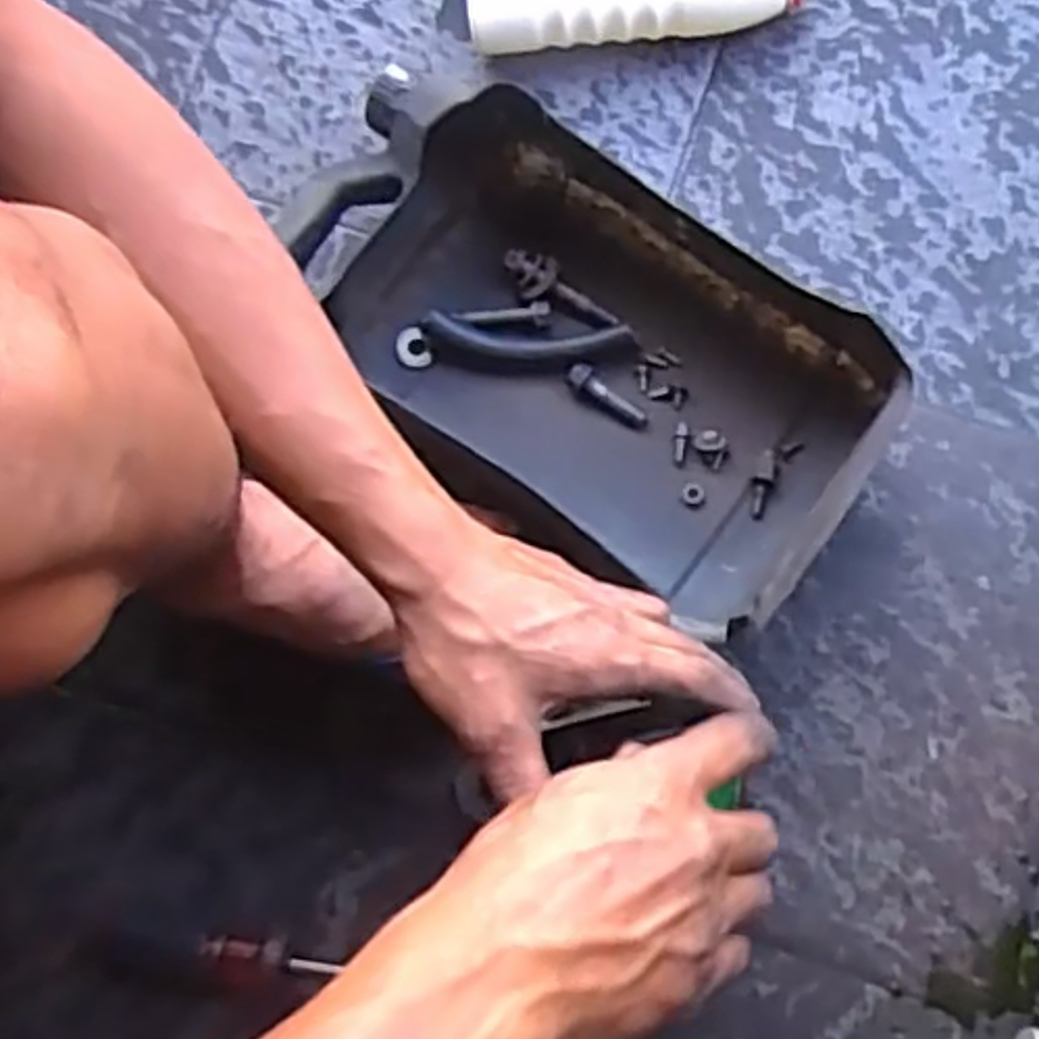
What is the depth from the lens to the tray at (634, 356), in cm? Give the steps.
Edges: (310, 181), (837, 528)
Physical size across the line of sight ≈ 33.8 cm
Size in the image = √((837 − 310)² + (528 − 181)²) = 631 px
Focal length ≈ 1210 px
Distance = focal length × physical size ÷ size in the image = 1210 × 33.8 ÷ 631 = 64.8 cm
